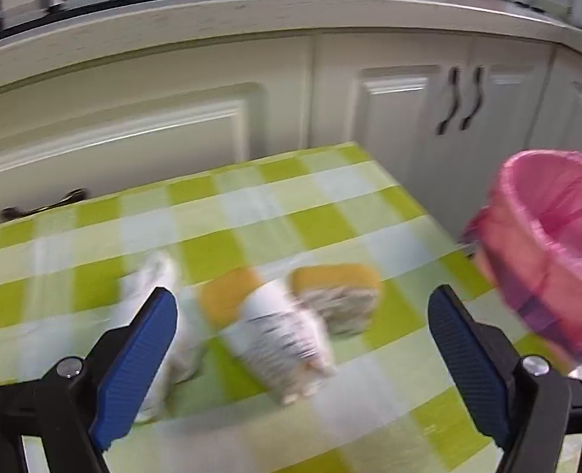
> Now determine: point 64,88 or the crumpled white wrapper seen at 281,333, which is farther from the camera?
point 64,88
> what depth is point 35,362 at
I need it in cm.
~24cm
> How far apart are the green checked tablecloth seen at 245,448 and the crumpled white wrapper seen at 281,333 in real space, point to point in cm?
~10cm
